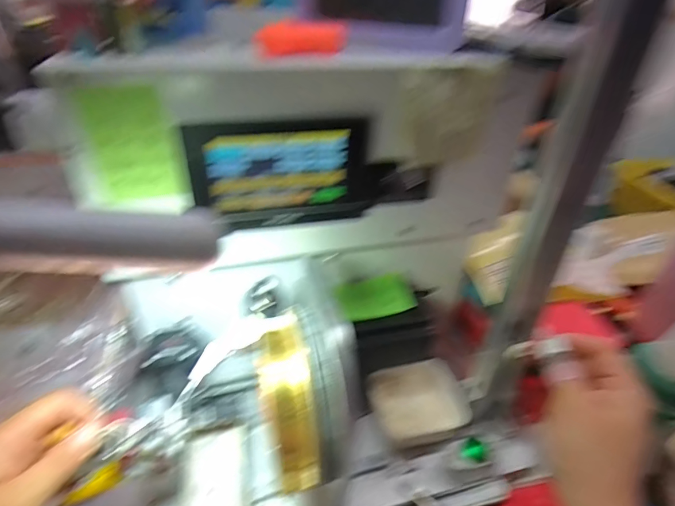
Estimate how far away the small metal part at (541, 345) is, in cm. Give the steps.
Opposite edges: (503, 356), (569, 341)
Actual size: about 5.4 cm
Size in the image = sqrt((569 - 503)^2 + (356 - 341)^2) = 68 px
Focal length: about 420 px
Depth = focal length * actual size / size in the image = 420 * 5.4 / 68 = 33.4 cm
